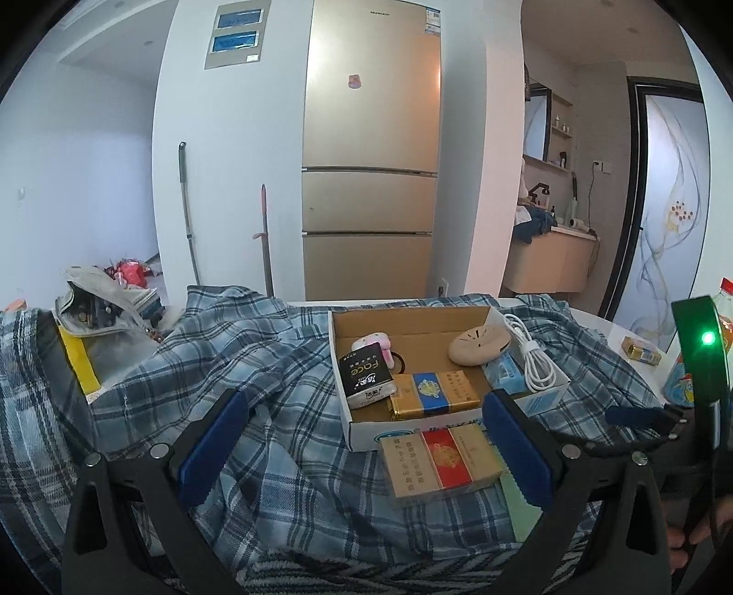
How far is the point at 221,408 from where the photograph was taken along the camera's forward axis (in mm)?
84

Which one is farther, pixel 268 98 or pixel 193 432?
pixel 268 98

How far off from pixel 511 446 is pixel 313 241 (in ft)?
3.406

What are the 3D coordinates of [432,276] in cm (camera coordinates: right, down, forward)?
(41.2, -20.1, 171.5)

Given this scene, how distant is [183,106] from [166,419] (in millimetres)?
1693

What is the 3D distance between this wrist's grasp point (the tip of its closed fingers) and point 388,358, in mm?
189

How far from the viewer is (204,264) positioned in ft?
4.798

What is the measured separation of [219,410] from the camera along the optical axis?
0.083m

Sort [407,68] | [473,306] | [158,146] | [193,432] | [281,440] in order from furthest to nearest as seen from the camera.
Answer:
[158,146]
[407,68]
[473,306]
[281,440]
[193,432]

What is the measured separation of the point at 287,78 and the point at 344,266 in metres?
1.106

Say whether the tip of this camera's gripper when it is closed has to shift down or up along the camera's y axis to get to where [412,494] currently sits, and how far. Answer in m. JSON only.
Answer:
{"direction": "down", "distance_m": 0.090}

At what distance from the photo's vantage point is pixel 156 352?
22.9cm

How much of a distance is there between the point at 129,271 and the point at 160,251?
116.2 cm

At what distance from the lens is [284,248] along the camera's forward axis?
5.011 ft

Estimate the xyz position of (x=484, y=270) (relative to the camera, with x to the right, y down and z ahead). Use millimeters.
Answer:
(599, -194, 1336)

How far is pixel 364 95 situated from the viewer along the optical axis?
31.97 inches

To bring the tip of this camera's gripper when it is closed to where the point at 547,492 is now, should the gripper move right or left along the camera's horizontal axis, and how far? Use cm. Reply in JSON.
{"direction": "right", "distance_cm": 4.9}

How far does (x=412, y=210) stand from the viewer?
1.056m

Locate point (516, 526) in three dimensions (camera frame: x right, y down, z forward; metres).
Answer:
(0.112, 0.162, 0.140)

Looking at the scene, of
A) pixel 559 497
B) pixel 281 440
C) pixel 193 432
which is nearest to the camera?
pixel 559 497

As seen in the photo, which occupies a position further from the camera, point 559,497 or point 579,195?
point 579,195

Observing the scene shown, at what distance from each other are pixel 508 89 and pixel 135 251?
3612 millimetres

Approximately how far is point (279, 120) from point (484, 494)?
5.340 feet

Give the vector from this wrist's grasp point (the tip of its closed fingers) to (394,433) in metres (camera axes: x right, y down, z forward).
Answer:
(0.022, 0.063, 0.074)

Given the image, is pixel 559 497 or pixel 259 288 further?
pixel 259 288

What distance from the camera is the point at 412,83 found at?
2.663 ft

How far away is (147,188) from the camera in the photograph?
2.376 metres
